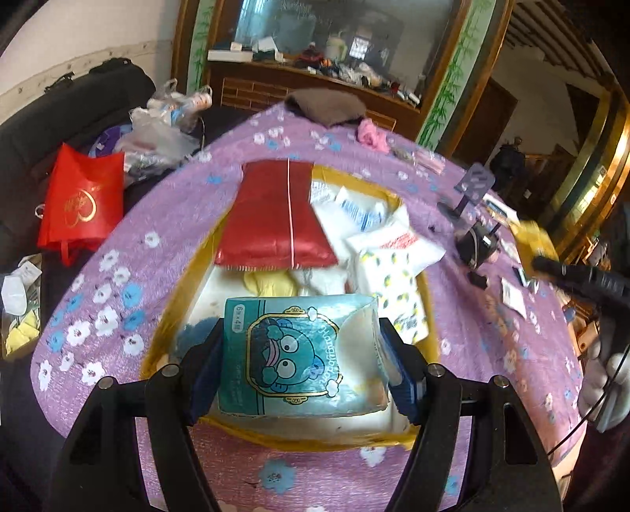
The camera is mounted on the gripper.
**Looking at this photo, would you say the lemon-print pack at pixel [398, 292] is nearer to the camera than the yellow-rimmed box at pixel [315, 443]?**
no

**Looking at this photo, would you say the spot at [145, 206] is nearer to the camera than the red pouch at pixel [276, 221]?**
no

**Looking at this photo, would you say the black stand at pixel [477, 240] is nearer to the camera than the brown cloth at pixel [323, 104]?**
yes

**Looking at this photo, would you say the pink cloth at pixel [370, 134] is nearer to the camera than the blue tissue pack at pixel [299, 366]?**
no

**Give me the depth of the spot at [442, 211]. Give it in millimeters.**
approximately 415 mm

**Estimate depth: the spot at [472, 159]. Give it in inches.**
approximately 143.9 in

